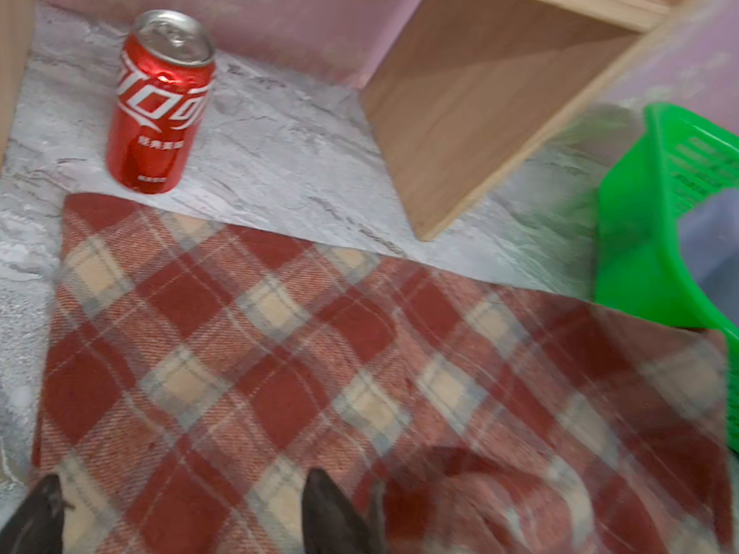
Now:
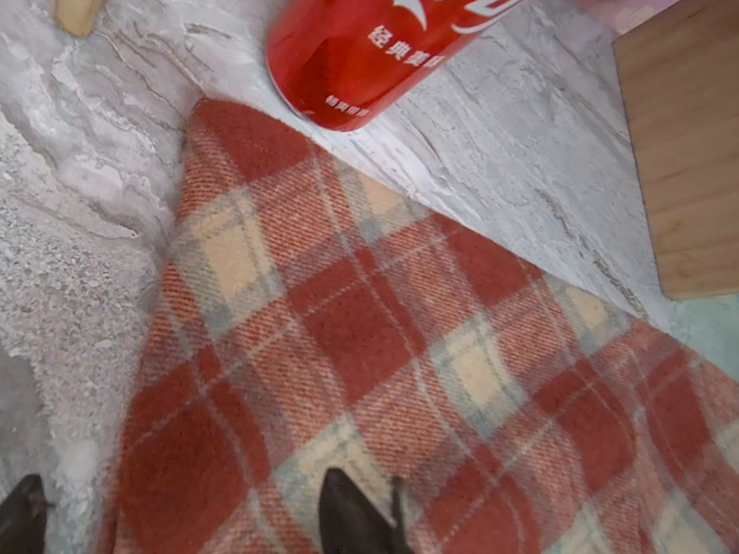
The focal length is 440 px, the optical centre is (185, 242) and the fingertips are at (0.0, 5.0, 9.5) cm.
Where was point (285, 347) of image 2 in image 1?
[138, 315]
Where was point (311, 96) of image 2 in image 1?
[133, 178]
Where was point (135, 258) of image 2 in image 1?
[41, 288]
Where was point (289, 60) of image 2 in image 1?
[117, 163]
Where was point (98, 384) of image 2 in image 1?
[27, 356]
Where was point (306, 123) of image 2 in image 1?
[137, 193]
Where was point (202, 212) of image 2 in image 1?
[72, 253]
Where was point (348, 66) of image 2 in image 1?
[145, 158]
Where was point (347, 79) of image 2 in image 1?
[147, 165]
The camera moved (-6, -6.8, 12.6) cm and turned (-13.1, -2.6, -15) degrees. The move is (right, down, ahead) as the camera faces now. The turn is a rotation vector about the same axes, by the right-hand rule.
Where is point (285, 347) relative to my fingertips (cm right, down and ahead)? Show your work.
Match in image 1: (138, 315)
Lens distortion: small
Without the rotation = (138, 315) rotated by (13.1, 2.6, 15) degrees = (154, 203)
Parallax in y = 203 - 347 = -144 px
Pixels from centre = 203 - 242 = -39 px
Depth = (focal length × move down - pixels from centre × move ahead) / parallax = (440 × (-6.8) - (-39) × 12.6) / (-144) = (-2992 - (-491.4)) / (-144) = -2500.6 / (-144) = 17.4 cm
Right of the camera ≈ 4.0 cm
Down from the camera ≈ 3.9 cm
Offset = (right, down, depth) - fingertips = (4.0, 3.9, 17.4) - (0.0, 5.0, 9.5) = (4.0, -1.1, 7.9) cm
Between the fingers? no
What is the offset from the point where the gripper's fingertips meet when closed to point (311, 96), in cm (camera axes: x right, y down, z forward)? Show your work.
Match in image 1: (133, 178)
Lens distortion: small
Without the rotation = (133, 178) rotated by (13.1, 2.6, 15) degrees = (183, 62)
Parallax in x = 183 - 311 = -128 px
Pixels from centre = 183 - 185 = -2 px
Depth = (focal length × move right - pixels from centre × move ahead) / parallax = (440 × (-6) - (-2) × 12.6) / (-128) = (-2640 - (-25.2)) / (-128) = -2614.8 / (-128) = 20.4 cm
Right of the camera ≈ 5.8 cm
Down from the camera ≈ -6.3 cm
Offset = (right, down, depth) - fingertips = (5.8, -6.3, 20.4) - (0.0, 5.0, 9.5) = (5.8, -11.3, 10.9) cm
Between the fingers? no
